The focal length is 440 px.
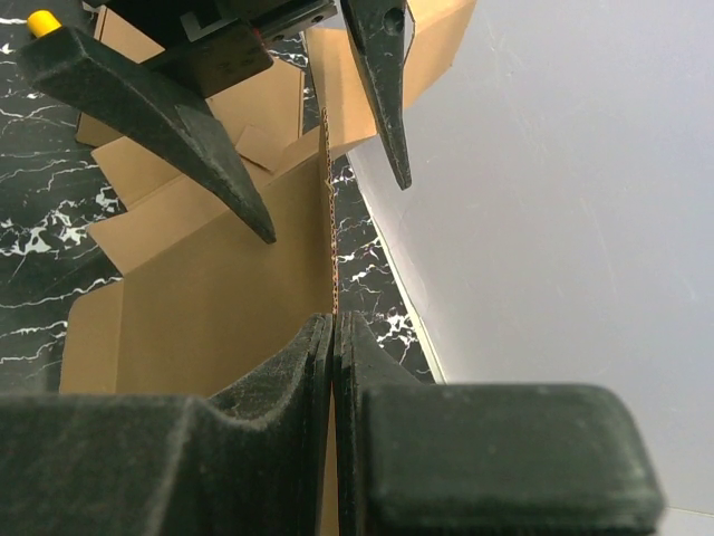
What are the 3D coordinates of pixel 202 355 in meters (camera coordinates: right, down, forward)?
(-0.092, 0.049, 0.258)

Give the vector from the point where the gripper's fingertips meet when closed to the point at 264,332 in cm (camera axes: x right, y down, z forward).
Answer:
(-3.9, 1.4, 7.4)

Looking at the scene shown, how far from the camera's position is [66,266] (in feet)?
1.52

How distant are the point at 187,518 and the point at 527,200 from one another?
0.61 metres

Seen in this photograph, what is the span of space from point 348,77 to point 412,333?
54.9 cm

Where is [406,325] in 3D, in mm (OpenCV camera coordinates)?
(81, 88, 727)

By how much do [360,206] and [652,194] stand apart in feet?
1.35

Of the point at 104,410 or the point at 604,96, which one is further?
the point at 604,96

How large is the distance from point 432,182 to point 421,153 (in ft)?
0.16

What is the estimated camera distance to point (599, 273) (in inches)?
21.31

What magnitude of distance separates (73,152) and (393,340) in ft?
1.64

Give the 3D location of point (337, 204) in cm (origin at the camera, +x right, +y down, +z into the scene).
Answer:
(-3.3, -10.8, 70.8)

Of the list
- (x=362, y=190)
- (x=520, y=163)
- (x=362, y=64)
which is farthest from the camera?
(x=362, y=190)

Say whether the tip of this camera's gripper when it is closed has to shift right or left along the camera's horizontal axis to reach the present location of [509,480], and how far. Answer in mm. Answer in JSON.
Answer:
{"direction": "right", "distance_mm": 18}

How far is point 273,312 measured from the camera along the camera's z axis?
22.2cm

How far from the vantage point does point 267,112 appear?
59.5cm

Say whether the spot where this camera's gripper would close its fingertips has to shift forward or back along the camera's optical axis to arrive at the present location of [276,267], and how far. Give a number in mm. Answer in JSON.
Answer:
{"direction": "forward", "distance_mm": 79}

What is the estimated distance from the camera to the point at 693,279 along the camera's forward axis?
47.5 centimetres

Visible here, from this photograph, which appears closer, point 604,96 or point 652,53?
point 652,53

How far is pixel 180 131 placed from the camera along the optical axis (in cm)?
16.5

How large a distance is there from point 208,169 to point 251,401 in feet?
0.43

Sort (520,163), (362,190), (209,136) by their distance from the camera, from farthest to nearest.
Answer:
(362,190)
(520,163)
(209,136)

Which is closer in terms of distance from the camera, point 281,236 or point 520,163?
point 281,236

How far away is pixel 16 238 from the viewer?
44.5 cm

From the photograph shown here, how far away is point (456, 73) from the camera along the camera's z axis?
60.1 cm

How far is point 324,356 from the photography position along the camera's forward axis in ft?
0.36

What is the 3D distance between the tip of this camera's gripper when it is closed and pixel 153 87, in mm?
104
